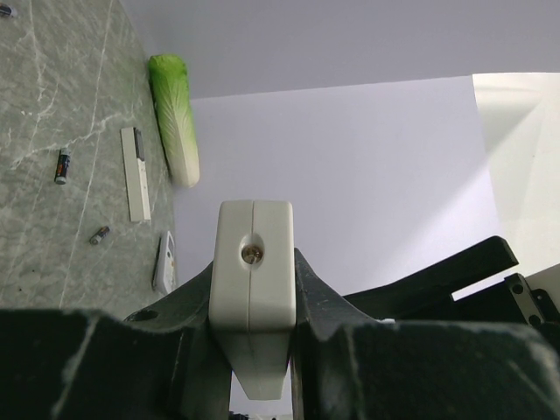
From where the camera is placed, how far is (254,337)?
0.08 meters

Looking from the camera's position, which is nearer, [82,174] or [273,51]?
[82,174]

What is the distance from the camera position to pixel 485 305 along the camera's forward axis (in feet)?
0.75

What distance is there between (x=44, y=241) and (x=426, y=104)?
38.66 inches

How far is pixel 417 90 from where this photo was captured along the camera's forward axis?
38.81 inches

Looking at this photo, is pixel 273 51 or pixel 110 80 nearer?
pixel 110 80

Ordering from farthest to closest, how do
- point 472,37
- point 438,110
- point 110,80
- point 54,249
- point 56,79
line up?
point 438,110, point 472,37, point 110,80, point 56,79, point 54,249

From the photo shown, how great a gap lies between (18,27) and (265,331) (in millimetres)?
404

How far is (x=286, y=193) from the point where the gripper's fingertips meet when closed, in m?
0.76

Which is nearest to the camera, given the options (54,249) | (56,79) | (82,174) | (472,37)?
(54,249)

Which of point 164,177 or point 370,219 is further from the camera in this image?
point 370,219

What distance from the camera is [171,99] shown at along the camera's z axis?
74.6 cm

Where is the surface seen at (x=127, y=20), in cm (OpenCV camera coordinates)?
(-28.7, -36.3, 64.2)

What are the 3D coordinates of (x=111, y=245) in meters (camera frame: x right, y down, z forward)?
(-0.232, 0.046, 0.472)

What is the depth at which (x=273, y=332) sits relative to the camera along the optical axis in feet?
0.27

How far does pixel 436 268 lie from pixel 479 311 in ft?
0.14

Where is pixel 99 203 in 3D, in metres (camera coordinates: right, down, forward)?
(-0.236, -0.012, 0.447)

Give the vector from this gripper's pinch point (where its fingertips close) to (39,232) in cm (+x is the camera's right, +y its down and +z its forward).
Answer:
(-22.0, 0.1, 17.1)

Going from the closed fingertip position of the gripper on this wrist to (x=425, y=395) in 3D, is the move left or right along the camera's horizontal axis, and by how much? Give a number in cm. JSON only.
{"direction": "right", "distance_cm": 1.9}

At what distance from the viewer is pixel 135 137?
0.56 m

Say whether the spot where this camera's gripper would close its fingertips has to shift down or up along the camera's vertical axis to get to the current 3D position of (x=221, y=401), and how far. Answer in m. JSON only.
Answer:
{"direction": "down", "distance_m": 0.039}

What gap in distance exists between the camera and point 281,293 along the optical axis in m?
0.08

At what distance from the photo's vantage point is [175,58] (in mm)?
727

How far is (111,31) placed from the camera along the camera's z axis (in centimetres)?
56.0

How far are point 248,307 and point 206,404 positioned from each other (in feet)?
0.08

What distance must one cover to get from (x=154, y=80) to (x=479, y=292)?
2.391 ft

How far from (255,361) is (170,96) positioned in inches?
29.16
